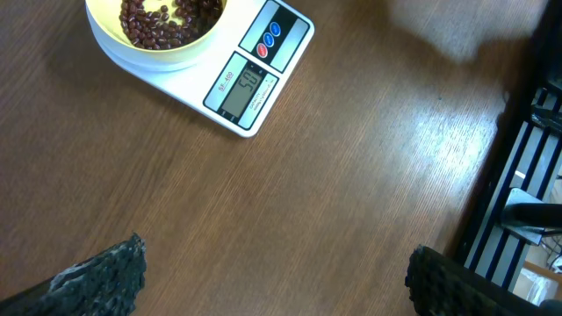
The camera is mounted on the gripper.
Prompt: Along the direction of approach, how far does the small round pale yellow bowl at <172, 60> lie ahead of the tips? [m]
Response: 0.208 meters

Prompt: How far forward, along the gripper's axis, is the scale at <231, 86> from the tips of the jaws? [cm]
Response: 22.9 centimeters

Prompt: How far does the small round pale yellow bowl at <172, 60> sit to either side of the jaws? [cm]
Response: 10.2 centimeters to the left

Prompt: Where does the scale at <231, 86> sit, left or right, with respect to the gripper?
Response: Left

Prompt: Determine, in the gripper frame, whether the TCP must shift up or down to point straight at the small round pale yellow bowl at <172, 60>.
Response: Up

